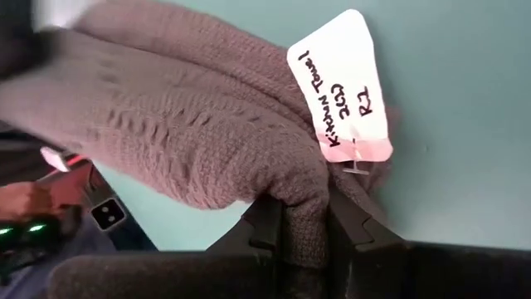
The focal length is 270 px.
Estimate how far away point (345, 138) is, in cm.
10.5
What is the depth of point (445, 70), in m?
0.085
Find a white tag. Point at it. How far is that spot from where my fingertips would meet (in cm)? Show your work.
Where the fingertips would meet: at (292, 196), depth ≈ 10.9 cm
White tag: at (357, 123), depth ≈ 10.0 cm
Ahead = object depth − fingertip depth = 10.0 − 10.9 = -0.9 cm
Right of the fingertips ≈ 2.3 cm
Down from the fingertips ≈ -2.9 cm
Distance = √(ahead² + right² + down²) = √((-0.9)² + 2.3² + (-2.9)²) = 3.8 cm
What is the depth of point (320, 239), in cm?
8.4
